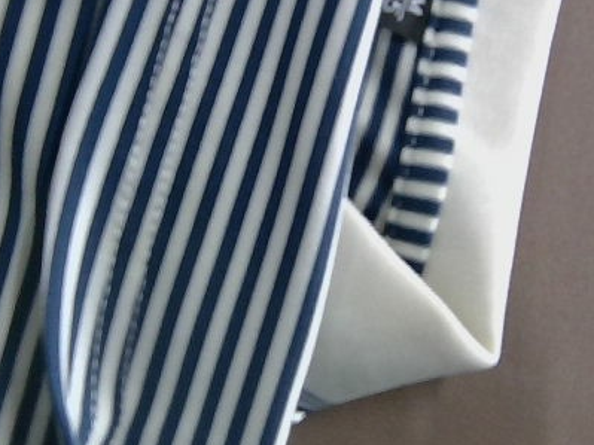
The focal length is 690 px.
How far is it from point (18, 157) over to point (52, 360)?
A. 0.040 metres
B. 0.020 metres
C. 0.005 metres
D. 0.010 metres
A. 0.040 metres
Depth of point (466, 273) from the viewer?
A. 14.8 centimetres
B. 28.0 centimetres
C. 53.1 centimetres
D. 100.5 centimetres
A. 14.8 centimetres
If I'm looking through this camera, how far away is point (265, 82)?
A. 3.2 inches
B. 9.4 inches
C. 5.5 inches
C. 5.5 inches
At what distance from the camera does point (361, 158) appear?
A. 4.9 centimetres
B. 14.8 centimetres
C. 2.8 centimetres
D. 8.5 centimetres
B. 14.8 centimetres
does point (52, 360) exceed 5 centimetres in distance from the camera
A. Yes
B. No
A. Yes
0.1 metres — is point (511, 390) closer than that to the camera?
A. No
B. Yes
A. No
